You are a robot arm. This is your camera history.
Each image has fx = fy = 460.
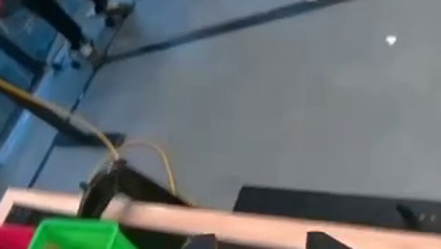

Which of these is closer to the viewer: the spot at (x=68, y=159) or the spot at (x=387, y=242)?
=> spot at (x=387, y=242)
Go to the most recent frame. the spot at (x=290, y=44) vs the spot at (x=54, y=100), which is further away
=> spot at (x=54, y=100)
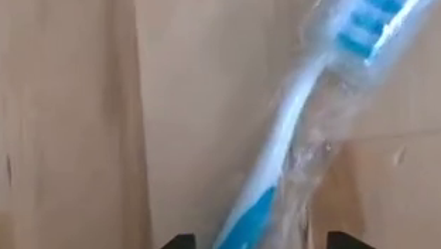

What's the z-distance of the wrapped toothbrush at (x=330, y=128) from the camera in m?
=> 0.12
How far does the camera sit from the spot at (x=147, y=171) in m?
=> 0.13
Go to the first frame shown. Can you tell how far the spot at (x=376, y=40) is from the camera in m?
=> 1.60
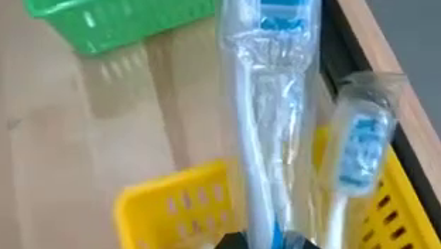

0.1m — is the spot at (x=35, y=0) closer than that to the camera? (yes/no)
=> no
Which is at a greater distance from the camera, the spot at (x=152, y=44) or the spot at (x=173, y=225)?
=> spot at (x=152, y=44)
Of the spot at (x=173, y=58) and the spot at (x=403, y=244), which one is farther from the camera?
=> spot at (x=173, y=58)
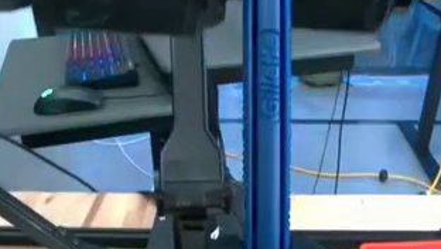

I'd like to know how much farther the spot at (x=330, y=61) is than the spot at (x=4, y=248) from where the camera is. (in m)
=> 0.34
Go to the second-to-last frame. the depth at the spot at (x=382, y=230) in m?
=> 0.19
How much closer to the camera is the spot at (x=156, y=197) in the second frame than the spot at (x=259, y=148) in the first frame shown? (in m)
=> 1.53
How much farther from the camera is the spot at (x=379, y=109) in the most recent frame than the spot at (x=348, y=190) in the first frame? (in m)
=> 1.80
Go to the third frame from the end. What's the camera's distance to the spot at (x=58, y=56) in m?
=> 0.14
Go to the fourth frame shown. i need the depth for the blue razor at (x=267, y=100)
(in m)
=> 0.09
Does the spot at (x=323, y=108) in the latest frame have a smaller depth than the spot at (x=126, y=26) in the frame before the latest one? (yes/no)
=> no
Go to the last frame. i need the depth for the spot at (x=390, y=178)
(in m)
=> 2.30
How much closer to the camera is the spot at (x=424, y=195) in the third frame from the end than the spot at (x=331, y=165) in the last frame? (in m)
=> 2.33
